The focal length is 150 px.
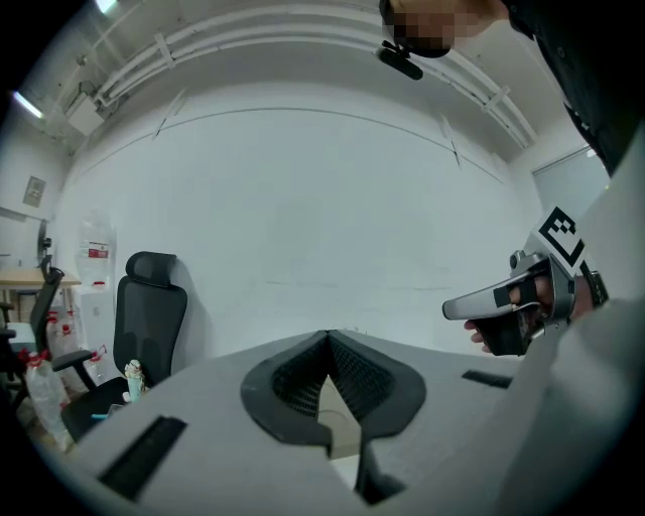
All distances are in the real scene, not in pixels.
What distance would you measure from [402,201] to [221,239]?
38.75 inches

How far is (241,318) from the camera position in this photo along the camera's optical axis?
2.069 ft

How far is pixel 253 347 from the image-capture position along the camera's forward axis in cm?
61.8

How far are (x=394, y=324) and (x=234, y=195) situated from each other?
3.473ft

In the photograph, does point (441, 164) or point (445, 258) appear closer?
point (445, 258)

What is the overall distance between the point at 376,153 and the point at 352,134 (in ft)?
0.656

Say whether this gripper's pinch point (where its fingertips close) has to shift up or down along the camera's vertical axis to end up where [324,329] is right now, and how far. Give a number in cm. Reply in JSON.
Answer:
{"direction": "down", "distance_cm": 28.5}

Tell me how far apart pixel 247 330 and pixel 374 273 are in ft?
2.181

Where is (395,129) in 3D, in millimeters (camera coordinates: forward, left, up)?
(851, -519, 920)

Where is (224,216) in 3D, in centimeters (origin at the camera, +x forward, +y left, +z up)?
(67.1, 50.0, 20.2)

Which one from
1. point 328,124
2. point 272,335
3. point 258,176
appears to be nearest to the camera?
point 272,335

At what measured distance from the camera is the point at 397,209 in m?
0.771

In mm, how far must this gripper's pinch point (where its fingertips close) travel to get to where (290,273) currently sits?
590

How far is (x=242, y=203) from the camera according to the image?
687 millimetres

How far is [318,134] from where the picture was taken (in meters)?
0.776

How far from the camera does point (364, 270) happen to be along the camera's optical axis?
2.343 feet

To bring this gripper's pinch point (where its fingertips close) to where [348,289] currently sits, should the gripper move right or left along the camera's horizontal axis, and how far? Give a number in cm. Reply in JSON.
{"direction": "right", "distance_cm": 10.6}

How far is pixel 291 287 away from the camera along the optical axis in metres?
0.671

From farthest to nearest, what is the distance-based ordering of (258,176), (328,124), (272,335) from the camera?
1. (328,124)
2. (258,176)
3. (272,335)

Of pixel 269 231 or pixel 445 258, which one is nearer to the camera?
pixel 269 231

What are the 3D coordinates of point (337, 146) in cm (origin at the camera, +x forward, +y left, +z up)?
(77.7, -7.8, 64.4)

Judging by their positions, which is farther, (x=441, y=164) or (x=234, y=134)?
(x=441, y=164)

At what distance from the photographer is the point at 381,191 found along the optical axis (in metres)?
0.772

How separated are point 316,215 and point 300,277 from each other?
0.308 m

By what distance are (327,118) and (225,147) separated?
0.673m

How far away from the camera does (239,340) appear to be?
24.30 inches

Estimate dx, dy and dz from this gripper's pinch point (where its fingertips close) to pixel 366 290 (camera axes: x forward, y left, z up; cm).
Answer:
(59.4, -19.6, -11.3)
